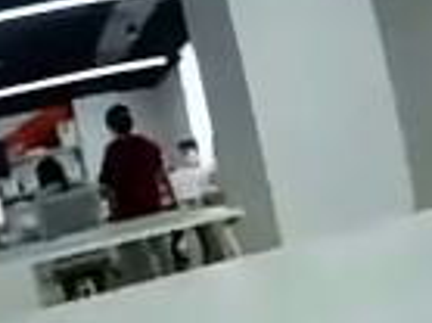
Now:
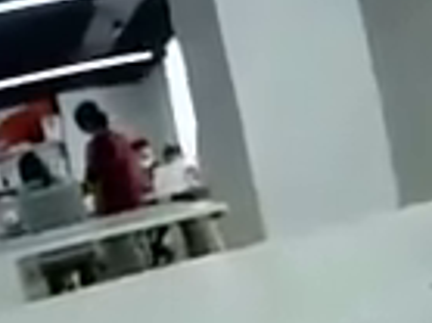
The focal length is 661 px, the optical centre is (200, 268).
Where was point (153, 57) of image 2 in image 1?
[168, 62]
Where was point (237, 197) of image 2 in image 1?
[253, 202]
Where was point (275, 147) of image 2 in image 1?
[290, 152]
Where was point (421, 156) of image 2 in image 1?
out of view
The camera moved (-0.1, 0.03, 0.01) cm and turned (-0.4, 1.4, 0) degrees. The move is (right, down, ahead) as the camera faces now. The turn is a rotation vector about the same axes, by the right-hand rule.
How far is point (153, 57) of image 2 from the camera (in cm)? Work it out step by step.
Match in image 1: (168, 62)
Lens distortion: too large to triangulate
Depth by eye ≈ 516.6 cm
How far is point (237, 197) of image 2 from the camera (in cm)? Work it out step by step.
Match in image 1: (253, 202)
Lens distortion: small
Corrected for the turn = (253, 202) rotated by (0.4, -1.4, 0) degrees = (237, 197)
Parallax in x = 237 − 237 = 0 px, too small to triangulate
Depth by eye ≈ 314.6 cm
